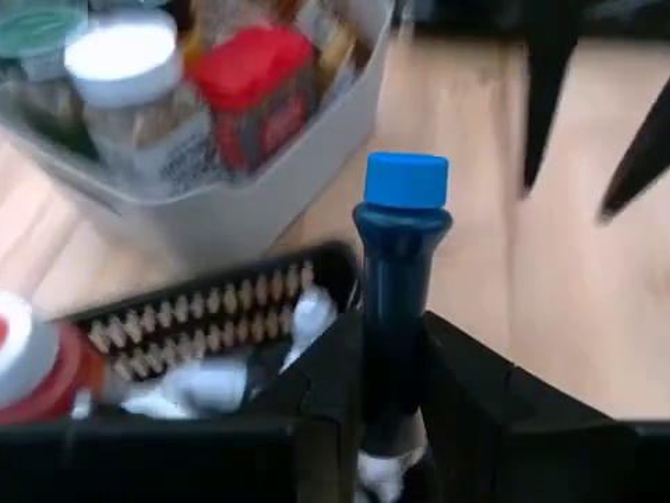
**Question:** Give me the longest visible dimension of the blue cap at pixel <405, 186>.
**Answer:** 0.6 inches.

